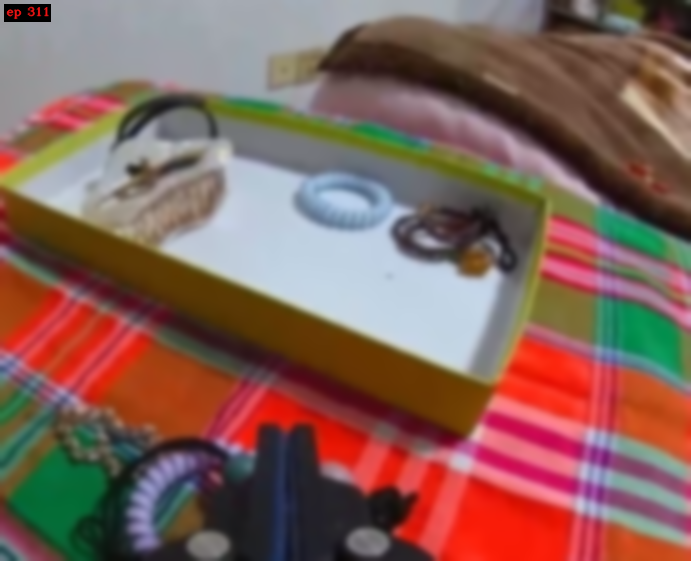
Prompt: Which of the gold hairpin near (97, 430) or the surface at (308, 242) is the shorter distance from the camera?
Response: gold hairpin near (97, 430)

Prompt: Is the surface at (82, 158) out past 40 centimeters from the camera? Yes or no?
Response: No

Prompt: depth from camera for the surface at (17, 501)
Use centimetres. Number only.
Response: 14.5

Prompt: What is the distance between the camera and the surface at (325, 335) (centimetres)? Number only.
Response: 18.9

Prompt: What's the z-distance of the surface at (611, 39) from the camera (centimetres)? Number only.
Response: 90.4

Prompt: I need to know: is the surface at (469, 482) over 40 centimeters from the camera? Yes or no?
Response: No

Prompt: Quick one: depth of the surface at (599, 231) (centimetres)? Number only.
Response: 31.5

